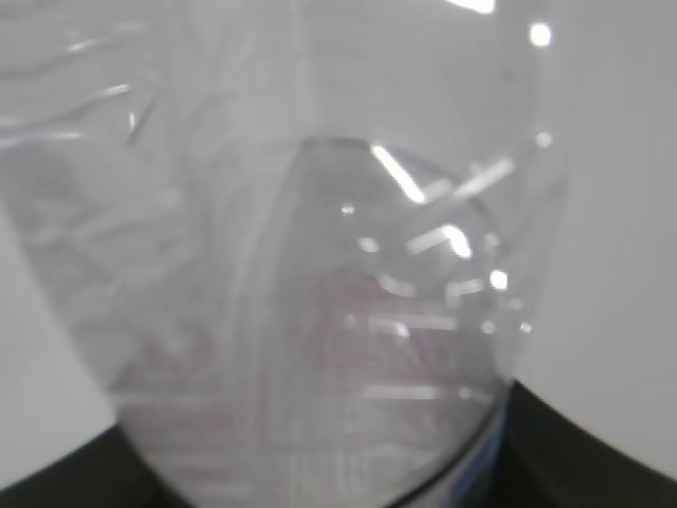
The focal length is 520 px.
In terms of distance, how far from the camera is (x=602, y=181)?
29.5 cm

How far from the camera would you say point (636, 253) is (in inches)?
11.09

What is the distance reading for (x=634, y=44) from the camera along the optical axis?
315mm

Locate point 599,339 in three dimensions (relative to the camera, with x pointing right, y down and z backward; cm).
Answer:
(13.4, 5.4, -27.1)

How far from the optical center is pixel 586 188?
0.296 metres

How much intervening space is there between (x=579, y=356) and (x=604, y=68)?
173mm

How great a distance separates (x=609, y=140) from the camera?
302mm

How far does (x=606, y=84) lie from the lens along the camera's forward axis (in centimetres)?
31.2

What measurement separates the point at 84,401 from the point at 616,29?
42.5cm

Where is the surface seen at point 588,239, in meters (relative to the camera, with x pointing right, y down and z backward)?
(0.136, 0.003, -0.286)

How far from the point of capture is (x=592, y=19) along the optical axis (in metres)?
0.329

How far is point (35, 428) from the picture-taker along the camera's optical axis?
0.315 meters

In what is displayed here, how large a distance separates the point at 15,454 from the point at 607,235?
0.353 meters

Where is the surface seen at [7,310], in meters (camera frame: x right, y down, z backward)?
(-0.190, 0.043, -0.299)

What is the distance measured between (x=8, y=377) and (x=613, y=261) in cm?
34.1

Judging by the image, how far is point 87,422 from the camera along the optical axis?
0.365 m
